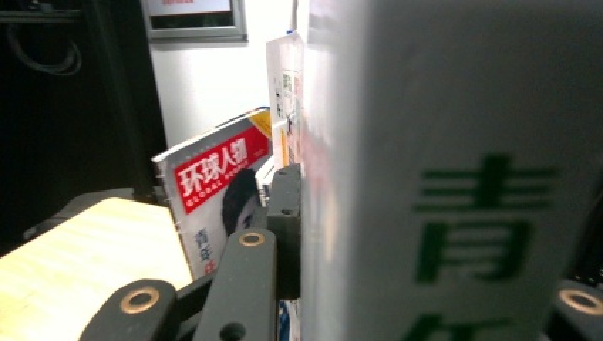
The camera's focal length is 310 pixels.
**Question:** I want to know how far the surface at (110, 159) is from the camera. Answer in a sentence.
**Answer:** It's 1.74 m away.

**Question:** What's the z-distance of the surface at (68, 101) from the camera? Tell me briefly.
**Answer:** 1.50 m from the camera.

**Question:** From this vantage point, how far off is the surface at (118, 78)? Answer in a sentence.
**Answer:** The camera is 1.50 m from the surface at (118, 78).

**Question:** How far is the surface at (53, 93) to the surface at (105, 125)? Tell me briefly.
**Answer:** 0.29 m or so.

